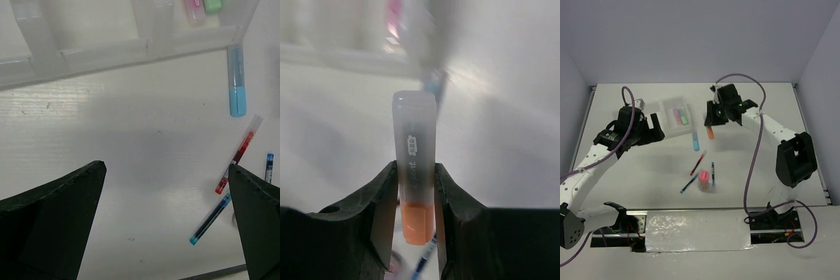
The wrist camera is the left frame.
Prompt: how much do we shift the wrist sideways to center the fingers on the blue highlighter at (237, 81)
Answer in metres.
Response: Estimate: 0.098 m to the right.

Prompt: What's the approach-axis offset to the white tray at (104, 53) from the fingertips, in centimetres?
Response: 14.7 cm along the approach axis.

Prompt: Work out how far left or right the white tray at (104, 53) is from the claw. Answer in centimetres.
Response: 7.0 cm to the left.

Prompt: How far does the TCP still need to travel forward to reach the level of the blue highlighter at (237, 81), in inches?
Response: Approximately 8.0 in.

